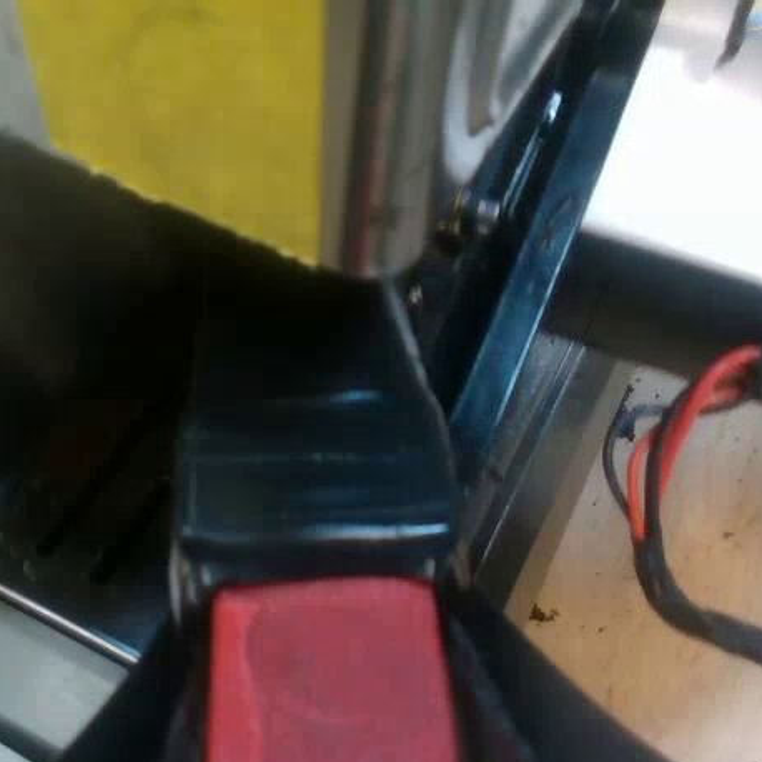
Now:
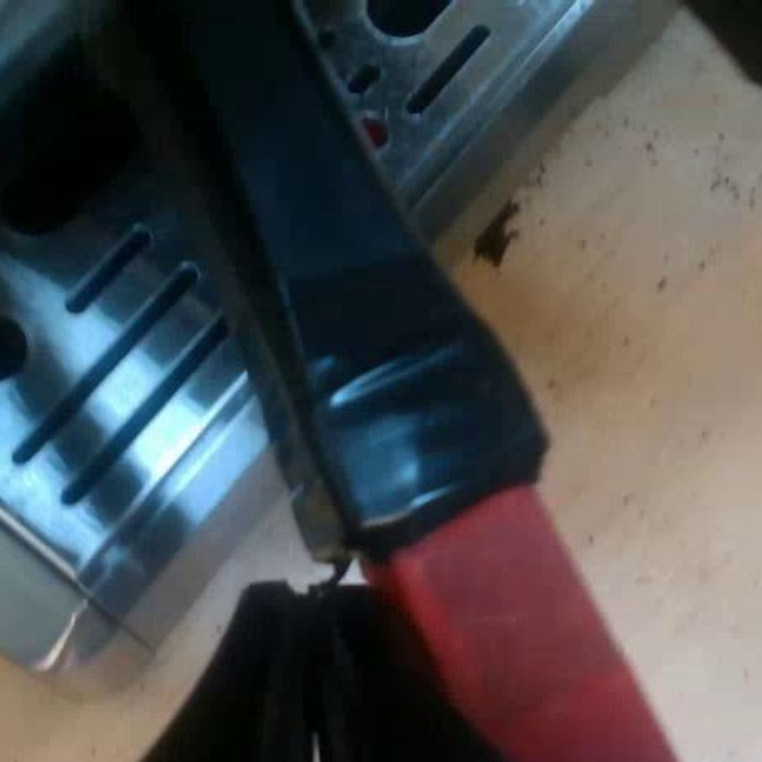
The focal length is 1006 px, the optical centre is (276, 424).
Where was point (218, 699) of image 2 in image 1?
on the gripper
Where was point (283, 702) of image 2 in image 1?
on the gripper
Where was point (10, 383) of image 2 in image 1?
hidden
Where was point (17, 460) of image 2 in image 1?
hidden
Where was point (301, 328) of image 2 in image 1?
moved
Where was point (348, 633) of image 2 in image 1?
on the gripper
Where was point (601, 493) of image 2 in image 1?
out of view
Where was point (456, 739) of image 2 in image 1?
on the gripper
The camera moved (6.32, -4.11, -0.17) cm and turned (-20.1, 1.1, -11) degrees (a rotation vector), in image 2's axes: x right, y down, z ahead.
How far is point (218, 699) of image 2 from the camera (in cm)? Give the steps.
Match in image 1: it moves with the camera, so can't triangulate
Depth ≈ 8.8 cm
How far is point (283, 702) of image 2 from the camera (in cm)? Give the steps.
Match in image 1: it moves with the camera, so can't triangulate
Depth ≈ 8.9 cm
